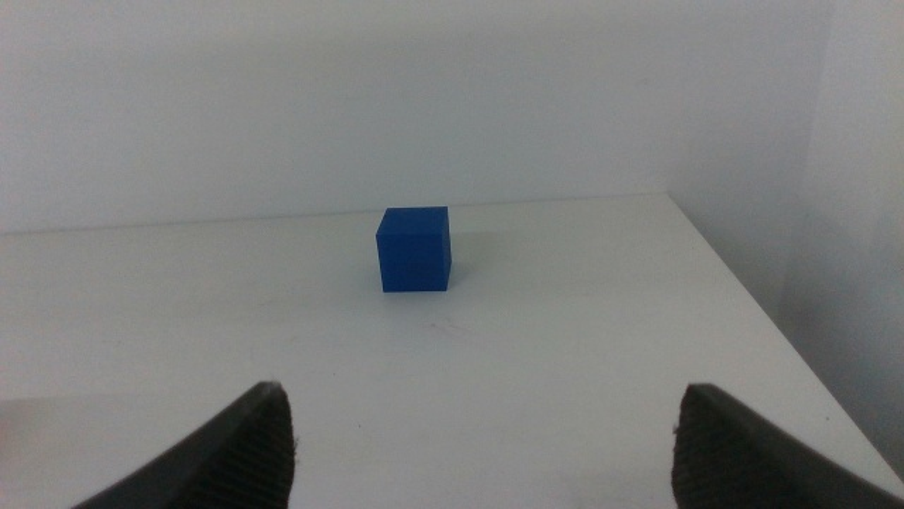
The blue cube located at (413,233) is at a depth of 47 centimetres.
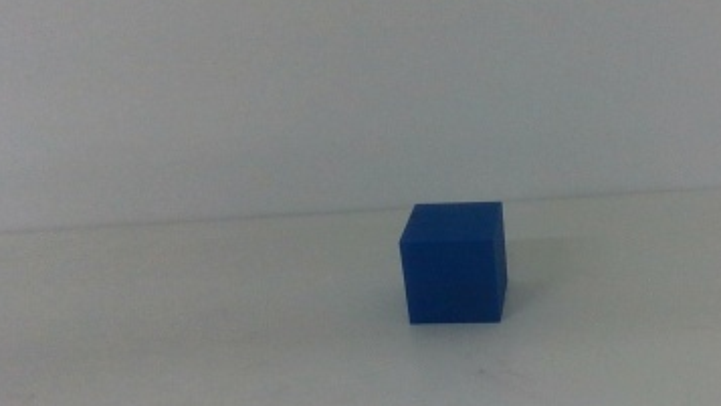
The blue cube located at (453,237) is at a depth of 47 centimetres.
